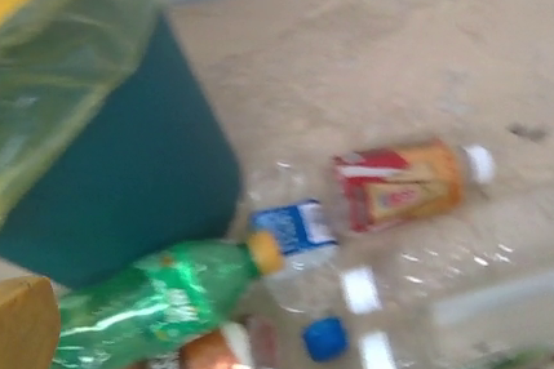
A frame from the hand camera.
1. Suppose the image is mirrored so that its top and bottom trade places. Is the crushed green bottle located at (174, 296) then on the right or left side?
left
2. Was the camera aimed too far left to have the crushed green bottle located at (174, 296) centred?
no
